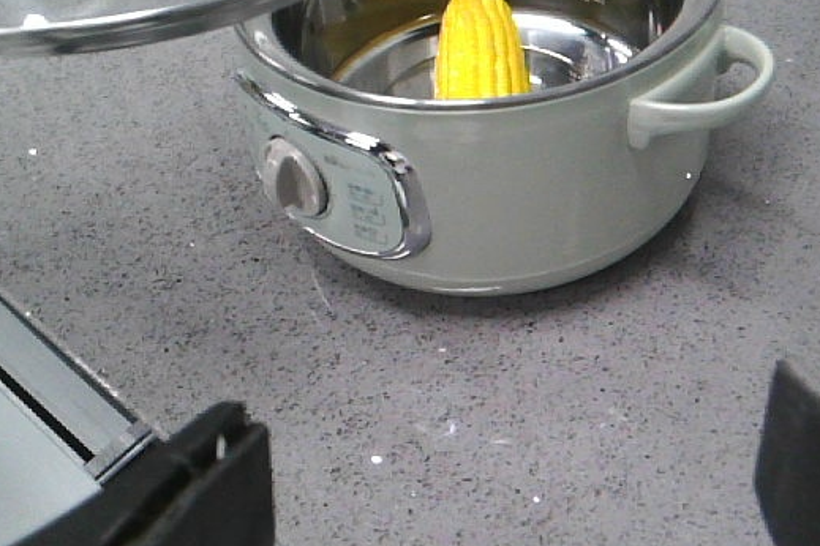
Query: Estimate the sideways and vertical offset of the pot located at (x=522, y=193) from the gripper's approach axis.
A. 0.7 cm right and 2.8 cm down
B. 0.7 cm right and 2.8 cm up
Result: A
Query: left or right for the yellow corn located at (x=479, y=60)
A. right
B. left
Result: B
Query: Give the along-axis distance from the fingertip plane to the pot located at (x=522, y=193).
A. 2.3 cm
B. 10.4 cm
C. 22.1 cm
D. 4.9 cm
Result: C
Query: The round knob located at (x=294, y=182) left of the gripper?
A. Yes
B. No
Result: A
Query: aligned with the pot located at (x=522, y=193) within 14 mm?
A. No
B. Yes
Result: A
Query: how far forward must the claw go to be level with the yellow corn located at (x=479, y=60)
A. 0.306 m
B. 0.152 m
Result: A
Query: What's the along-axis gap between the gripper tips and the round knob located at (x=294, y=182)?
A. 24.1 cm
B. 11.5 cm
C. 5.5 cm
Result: A
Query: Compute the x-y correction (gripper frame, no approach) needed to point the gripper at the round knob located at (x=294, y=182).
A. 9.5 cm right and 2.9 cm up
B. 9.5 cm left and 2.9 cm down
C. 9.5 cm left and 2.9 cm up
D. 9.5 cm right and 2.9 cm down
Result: B
